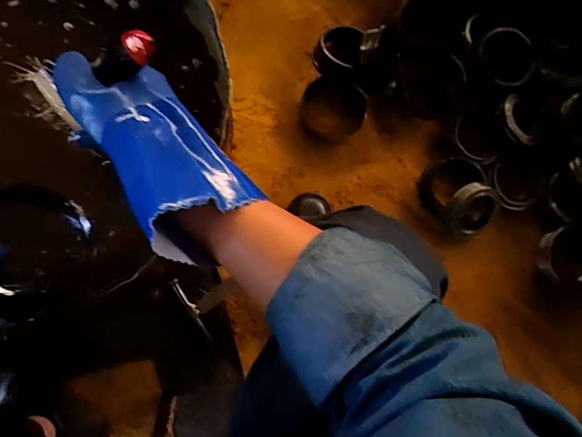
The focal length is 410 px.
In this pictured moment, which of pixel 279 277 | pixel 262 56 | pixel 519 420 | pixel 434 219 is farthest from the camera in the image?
pixel 262 56

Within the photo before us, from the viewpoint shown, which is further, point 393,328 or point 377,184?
point 377,184

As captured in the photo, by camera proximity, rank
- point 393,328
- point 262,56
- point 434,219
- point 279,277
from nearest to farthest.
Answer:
1. point 393,328
2. point 279,277
3. point 434,219
4. point 262,56

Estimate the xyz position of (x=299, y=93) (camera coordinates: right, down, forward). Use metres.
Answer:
(0.017, -0.243, 0.794)

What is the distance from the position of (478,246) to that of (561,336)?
0.20m

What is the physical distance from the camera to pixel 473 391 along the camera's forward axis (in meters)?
0.20

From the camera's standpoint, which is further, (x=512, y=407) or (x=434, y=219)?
(x=434, y=219)

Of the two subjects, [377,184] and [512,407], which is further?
[377,184]

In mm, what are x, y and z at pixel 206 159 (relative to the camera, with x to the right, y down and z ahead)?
(-60, -42, 289)

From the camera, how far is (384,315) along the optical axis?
24.3 centimetres

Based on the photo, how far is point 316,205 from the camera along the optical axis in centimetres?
70.4

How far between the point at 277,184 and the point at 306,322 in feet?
1.75

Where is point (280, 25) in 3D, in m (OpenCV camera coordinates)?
(-0.021, -0.389, 0.819)

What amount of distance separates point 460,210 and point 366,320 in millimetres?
566

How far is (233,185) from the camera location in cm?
28.3

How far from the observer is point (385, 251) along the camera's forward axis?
0.28 meters

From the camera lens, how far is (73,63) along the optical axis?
31.5 centimetres

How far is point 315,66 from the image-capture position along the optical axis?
809 mm

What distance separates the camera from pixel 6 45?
1.563 feet

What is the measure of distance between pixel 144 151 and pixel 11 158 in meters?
0.30

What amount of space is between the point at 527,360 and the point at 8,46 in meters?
0.89

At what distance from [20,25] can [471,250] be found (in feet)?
2.46

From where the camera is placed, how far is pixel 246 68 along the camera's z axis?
78.9 centimetres
